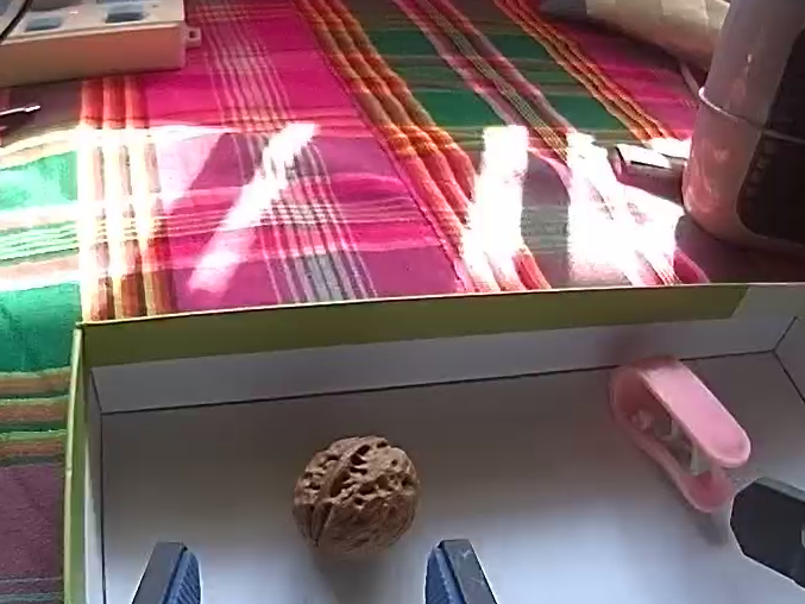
### For a two-finger grasp, how wide is the walnut seen at <354, 498>? Report lengths in inches.
1.1 in

